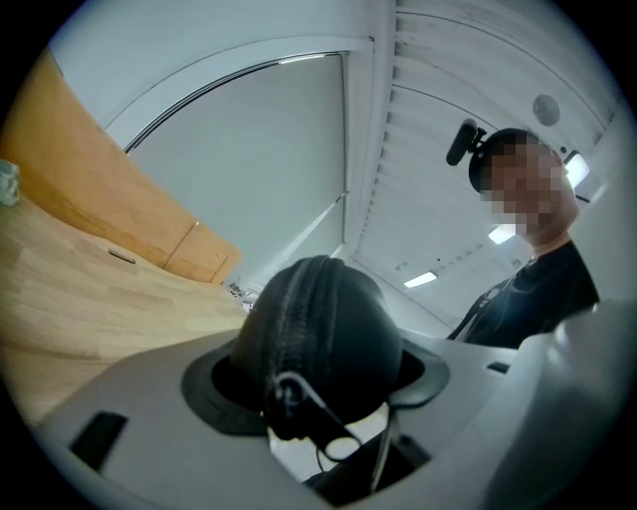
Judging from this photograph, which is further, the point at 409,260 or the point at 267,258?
the point at 409,260

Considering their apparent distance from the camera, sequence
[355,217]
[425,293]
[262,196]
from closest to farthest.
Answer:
1. [262,196]
2. [355,217]
3. [425,293]

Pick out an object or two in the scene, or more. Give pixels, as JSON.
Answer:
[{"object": "case", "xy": [328, 318]}]

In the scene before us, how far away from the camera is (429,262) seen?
8.547ft

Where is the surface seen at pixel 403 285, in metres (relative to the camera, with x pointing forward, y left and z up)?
(3.798, -2.330, -0.924)

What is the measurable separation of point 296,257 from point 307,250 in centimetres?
25.6

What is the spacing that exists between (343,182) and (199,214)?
1874 mm

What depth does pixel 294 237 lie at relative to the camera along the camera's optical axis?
183.8cm

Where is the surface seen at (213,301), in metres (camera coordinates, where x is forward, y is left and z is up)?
(0.648, 0.537, -0.250)

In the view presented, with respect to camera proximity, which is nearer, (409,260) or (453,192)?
(453,192)

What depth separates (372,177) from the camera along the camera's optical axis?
200.5 centimetres

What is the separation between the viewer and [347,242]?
3.73 meters

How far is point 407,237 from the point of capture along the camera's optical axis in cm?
257.1

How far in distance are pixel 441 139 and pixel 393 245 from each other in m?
2.27

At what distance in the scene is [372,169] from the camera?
184.5 cm

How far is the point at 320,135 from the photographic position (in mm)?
1156

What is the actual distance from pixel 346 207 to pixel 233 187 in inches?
84.23

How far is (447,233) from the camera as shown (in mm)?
1860
